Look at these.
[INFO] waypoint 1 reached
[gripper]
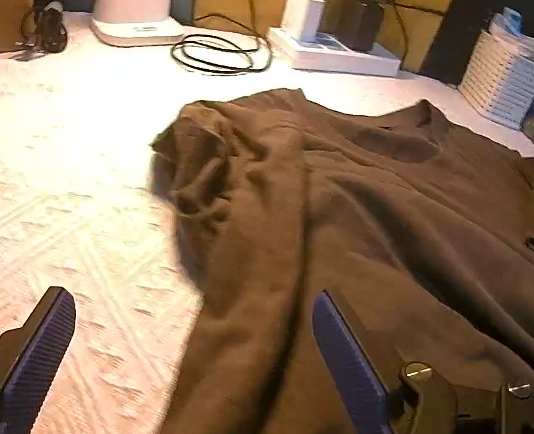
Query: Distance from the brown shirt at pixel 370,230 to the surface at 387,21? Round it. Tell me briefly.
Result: Looks like 39cm.
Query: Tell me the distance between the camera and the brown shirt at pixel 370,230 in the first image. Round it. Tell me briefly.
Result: 23cm or so.
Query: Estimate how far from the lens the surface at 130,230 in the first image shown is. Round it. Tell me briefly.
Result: Its depth is about 20cm.
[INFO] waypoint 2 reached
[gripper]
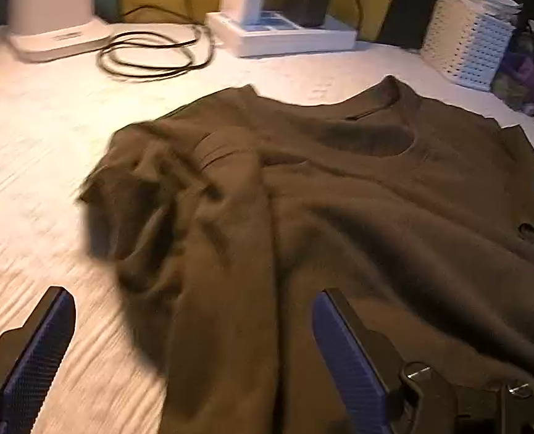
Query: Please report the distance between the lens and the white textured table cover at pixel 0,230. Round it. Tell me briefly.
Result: Maybe 17cm.
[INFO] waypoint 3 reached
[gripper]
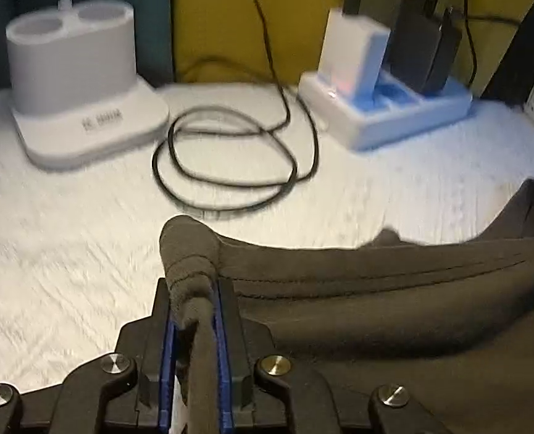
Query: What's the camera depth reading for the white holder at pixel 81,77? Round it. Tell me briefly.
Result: About 21cm.
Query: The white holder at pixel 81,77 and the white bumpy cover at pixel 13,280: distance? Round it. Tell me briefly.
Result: About 14cm, straight-line.
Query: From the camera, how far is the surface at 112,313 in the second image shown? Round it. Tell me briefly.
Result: 16cm, roughly.
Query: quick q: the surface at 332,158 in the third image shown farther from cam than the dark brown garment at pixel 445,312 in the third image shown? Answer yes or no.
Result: Yes.
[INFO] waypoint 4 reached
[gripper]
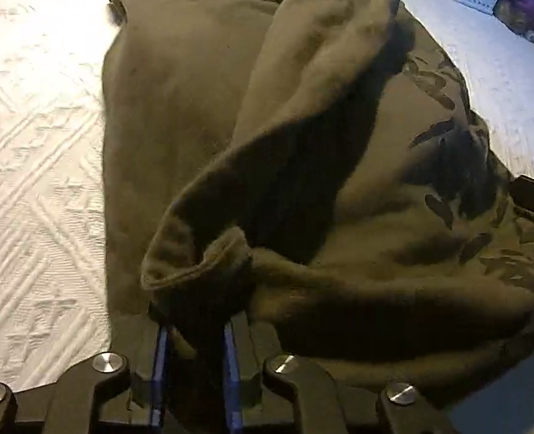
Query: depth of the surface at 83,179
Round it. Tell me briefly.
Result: It's roughly 16cm from the lens.
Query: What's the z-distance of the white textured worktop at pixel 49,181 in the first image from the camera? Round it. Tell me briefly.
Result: It's 20cm away.
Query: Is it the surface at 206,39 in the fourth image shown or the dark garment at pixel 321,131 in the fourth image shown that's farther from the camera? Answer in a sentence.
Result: The surface at 206,39 in the fourth image shown sits farther back.
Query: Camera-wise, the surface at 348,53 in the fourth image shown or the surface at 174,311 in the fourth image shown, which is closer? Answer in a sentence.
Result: The surface at 174,311 in the fourth image shown is closer.
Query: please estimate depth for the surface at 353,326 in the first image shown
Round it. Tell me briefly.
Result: Roughly 10cm from the viewpoint.
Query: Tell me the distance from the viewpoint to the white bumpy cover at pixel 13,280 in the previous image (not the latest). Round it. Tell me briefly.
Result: Somewhere near 15cm.
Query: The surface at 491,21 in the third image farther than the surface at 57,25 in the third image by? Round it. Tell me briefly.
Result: Depth difference is 10cm.
